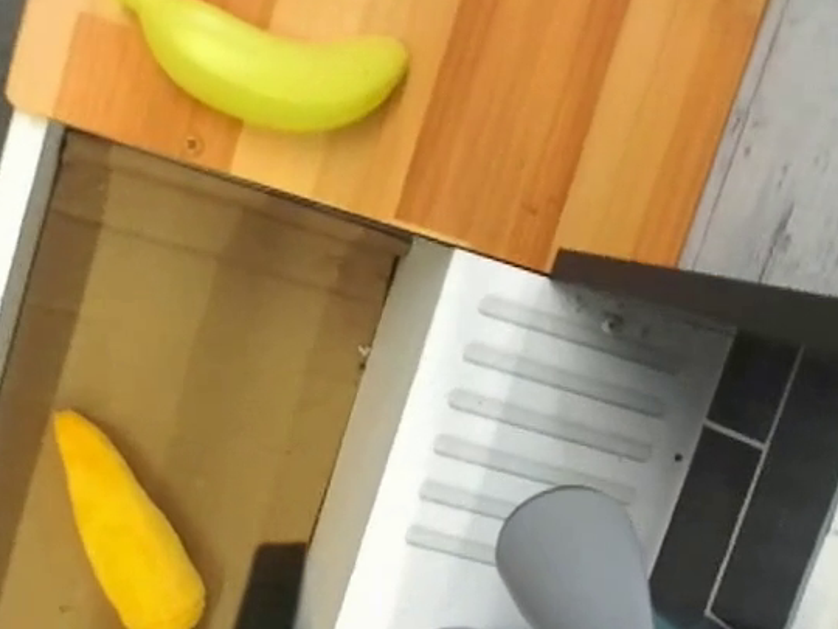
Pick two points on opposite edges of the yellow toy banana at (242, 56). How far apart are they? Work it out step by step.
Physical size ≈ 8.0 cm
Edges: (140, 24), (381, 100)
Apparent size = sqrt((381 - 140)^2 + (100 - 24)^2) = 253 px
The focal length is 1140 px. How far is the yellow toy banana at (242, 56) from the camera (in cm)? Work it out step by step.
Depth = focal length * physical size / apparent size = 1140 * 8.0 / 253 = 36.0 cm
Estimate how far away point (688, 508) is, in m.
0.440
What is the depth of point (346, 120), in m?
0.381
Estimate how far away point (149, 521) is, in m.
0.479
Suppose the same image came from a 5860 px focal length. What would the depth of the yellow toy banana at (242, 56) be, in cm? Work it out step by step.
Depth = focal length * physical size / apparent size = 5860 * 8.0 / 253 = 185.3 cm
